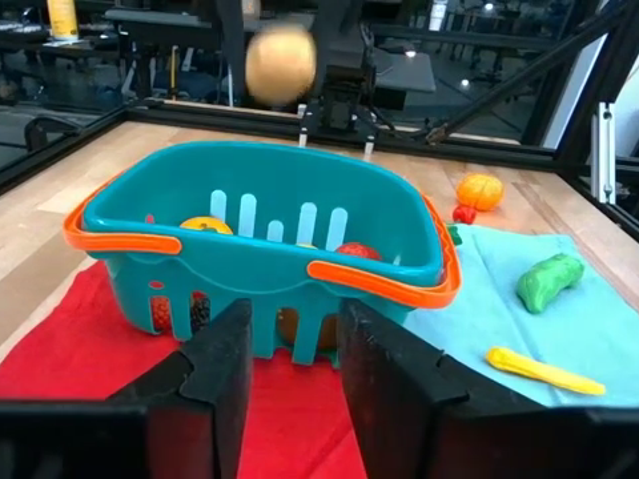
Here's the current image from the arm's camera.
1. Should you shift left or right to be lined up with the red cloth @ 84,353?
Left.
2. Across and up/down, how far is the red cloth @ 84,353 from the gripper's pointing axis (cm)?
Left 12.5cm, down 10.9cm.
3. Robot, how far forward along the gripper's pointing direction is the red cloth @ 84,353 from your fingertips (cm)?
About 14.5cm.
